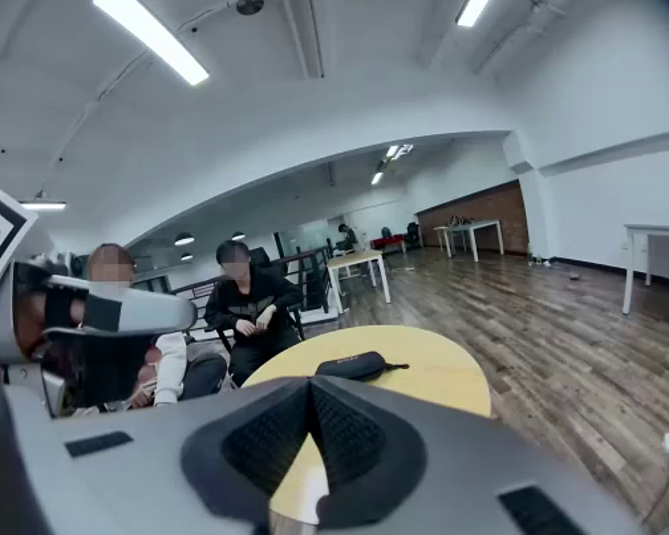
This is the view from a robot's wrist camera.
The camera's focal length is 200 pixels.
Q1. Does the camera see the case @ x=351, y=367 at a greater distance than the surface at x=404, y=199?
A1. No.

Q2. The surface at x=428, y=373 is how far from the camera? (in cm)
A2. 40.5

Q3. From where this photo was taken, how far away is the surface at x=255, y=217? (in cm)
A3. 545.3

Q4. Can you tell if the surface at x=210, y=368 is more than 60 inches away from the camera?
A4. No.

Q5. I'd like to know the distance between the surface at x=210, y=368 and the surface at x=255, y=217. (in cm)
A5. 539.6

